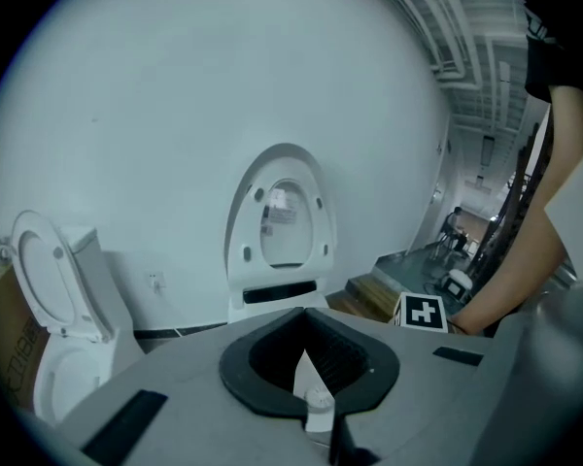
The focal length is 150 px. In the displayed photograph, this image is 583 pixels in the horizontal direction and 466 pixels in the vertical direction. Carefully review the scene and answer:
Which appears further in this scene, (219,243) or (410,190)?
(410,190)

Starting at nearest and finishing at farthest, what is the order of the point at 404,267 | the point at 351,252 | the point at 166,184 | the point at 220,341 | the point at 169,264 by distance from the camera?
the point at 220,341
the point at 166,184
the point at 169,264
the point at 351,252
the point at 404,267

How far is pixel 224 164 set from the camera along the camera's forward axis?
47.0 centimetres

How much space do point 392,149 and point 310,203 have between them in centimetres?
80.9

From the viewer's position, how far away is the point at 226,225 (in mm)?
395

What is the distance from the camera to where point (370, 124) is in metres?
0.646

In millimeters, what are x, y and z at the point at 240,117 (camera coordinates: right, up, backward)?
(-180, 399, -423)

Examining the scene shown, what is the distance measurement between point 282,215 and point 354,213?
0.537 metres

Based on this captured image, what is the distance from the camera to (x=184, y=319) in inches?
24.44

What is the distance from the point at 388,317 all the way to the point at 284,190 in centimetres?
111.5

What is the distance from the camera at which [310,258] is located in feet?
1.764

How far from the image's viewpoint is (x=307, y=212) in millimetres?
560

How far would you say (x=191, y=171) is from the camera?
1.411 feet

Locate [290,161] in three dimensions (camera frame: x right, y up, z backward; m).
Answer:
(-0.007, 0.266, -0.515)

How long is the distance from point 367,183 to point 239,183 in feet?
2.511

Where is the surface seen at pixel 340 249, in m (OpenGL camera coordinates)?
(0.331, -0.115, -0.954)

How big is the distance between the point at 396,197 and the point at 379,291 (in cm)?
82.7

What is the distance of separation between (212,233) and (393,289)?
1.484m

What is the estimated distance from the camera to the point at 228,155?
463mm

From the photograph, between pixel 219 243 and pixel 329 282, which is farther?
pixel 329 282

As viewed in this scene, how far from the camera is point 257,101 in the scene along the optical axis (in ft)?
1.366

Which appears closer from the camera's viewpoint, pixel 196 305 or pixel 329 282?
pixel 196 305

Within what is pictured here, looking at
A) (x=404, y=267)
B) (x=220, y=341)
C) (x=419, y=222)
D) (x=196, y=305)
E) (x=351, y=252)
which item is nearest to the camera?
(x=220, y=341)
